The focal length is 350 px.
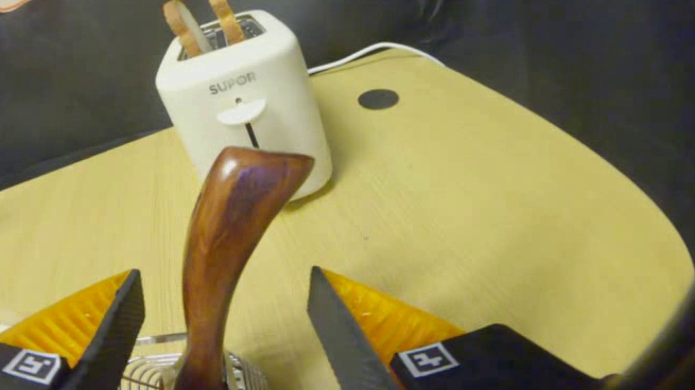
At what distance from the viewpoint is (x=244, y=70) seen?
0.715ft

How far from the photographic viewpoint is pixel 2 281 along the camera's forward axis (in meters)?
0.241

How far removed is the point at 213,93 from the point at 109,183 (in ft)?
0.937

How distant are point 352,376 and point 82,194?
1.504 feet

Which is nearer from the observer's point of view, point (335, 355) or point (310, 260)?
point (335, 355)

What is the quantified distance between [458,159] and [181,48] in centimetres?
31.1

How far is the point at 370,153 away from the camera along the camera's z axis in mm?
378

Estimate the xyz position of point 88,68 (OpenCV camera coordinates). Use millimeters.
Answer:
(-445, -249, 426)

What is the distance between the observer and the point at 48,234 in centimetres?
30.7

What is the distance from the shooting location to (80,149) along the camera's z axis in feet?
1.698

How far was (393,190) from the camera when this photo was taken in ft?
1.089

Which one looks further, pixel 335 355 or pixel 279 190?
pixel 335 355

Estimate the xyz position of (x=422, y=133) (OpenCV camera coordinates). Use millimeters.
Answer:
(93, -78, 395)

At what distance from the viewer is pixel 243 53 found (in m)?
0.220

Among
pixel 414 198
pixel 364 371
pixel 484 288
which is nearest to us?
pixel 364 371

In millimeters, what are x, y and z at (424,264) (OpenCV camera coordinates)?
(66, 64, 268)

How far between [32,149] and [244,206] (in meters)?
0.722

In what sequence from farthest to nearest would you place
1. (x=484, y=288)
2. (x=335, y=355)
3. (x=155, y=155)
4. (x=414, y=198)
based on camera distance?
(x=155, y=155)
(x=414, y=198)
(x=484, y=288)
(x=335, y=355)

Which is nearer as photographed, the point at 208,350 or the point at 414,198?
the point at 208,350

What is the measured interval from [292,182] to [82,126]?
2.123 ft

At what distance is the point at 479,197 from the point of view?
1.021ft

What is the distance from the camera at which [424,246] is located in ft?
0.918

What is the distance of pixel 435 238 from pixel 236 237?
0.227 m
